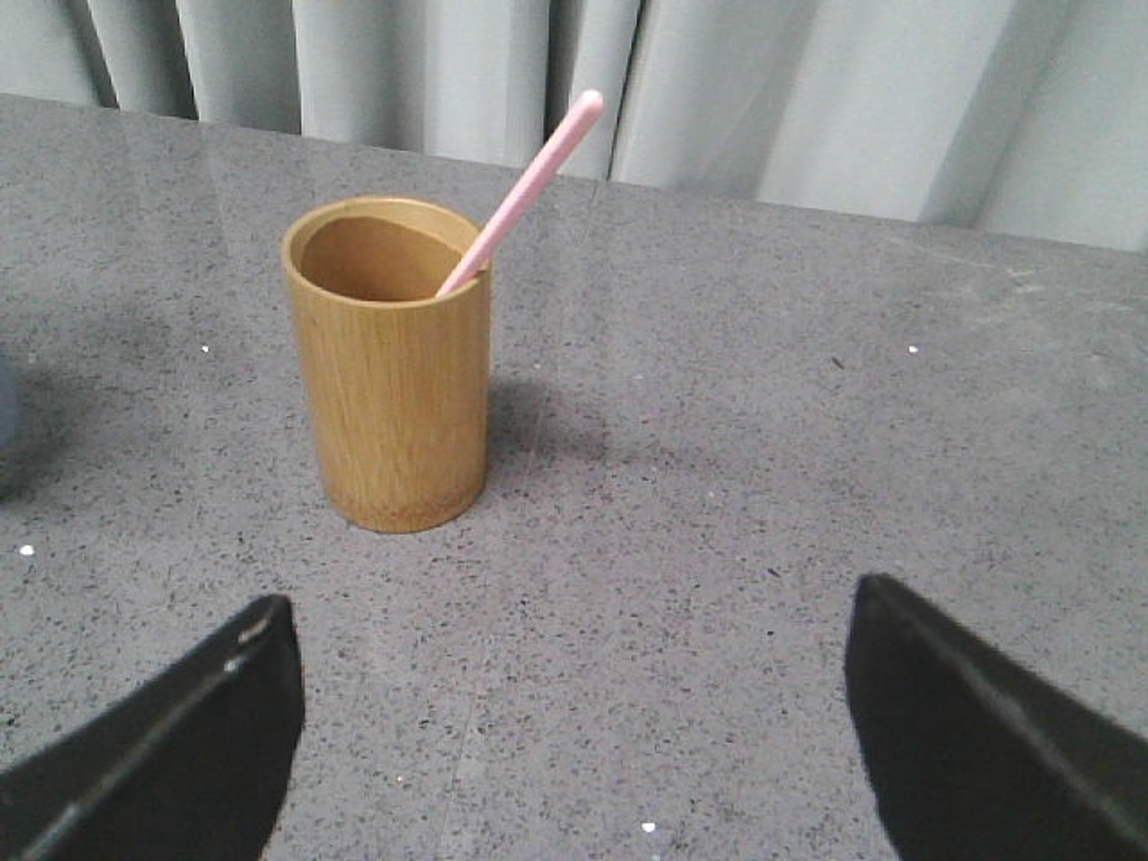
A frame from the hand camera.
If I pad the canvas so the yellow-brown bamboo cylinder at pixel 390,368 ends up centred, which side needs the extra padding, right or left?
Left

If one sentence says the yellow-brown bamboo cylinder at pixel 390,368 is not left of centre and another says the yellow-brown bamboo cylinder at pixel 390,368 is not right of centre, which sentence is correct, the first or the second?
The second

